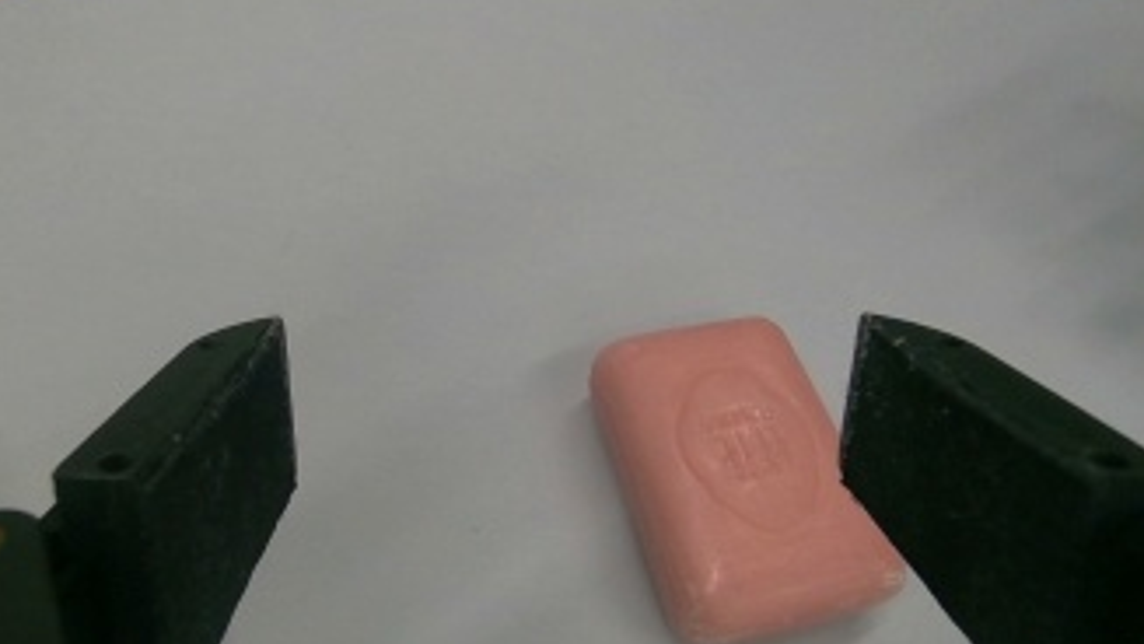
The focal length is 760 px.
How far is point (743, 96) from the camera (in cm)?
29.8
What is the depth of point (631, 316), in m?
0.23
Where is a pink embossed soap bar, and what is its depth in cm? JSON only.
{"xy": [771, 554], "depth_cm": 16.7}
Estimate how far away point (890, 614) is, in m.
0.19
